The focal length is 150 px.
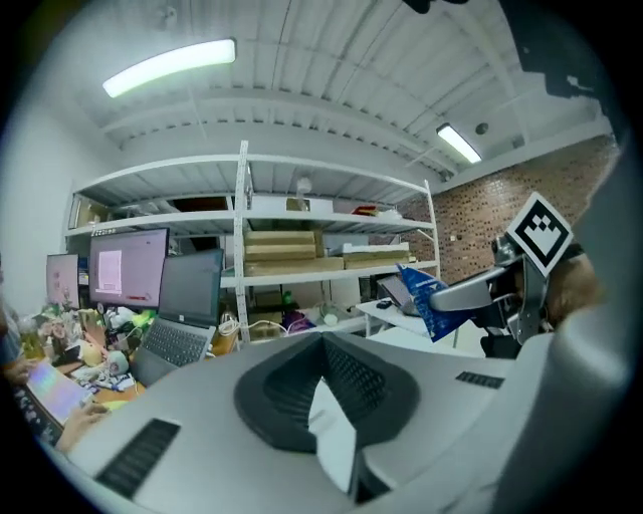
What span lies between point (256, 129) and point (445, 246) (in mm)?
4975

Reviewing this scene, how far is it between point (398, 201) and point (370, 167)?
932mm

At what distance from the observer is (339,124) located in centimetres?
202.6

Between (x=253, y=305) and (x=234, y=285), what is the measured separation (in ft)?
1.099

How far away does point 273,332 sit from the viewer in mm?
1001

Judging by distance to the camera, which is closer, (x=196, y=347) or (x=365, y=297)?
(x=196, y=347)

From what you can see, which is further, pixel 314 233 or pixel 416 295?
pixel 314 233

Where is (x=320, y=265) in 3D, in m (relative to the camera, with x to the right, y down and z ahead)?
(-0.022, 0.079, 1.215)

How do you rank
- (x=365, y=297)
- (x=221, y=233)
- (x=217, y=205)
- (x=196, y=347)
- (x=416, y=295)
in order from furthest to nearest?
(x=217, y=205) → (x=365, y=297) → (x=221, y=233) → (x=196, y=347) → (x=416, y=295)

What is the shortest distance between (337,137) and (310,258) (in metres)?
2.404

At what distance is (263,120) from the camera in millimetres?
1811

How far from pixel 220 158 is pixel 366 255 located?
1.531 metres

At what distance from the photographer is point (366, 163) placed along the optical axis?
2544 mm

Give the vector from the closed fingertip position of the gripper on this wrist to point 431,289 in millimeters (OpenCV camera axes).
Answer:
(150, -3, 83)

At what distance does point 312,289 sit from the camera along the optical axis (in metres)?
2.538

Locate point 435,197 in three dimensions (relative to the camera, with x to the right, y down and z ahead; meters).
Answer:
(3.185, -1.671, 3.605)

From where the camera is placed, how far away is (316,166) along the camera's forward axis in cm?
123.8

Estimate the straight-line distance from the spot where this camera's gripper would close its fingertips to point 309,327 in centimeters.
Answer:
119.3

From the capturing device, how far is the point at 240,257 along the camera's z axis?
3.110 ft

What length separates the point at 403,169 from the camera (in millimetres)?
2864

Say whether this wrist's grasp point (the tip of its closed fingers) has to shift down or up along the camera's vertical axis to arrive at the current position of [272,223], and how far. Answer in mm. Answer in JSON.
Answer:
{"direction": "up", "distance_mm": 336}

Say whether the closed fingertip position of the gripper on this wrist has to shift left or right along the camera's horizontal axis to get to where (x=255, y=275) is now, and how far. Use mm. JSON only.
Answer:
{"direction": "left", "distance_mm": 489}

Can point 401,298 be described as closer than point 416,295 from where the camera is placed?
No

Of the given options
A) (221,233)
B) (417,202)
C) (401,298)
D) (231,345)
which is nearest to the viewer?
(231,345)

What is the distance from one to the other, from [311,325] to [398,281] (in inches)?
34.14

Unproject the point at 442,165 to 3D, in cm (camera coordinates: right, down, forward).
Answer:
(269.0, -205.7, 261.4)

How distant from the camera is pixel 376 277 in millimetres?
1748
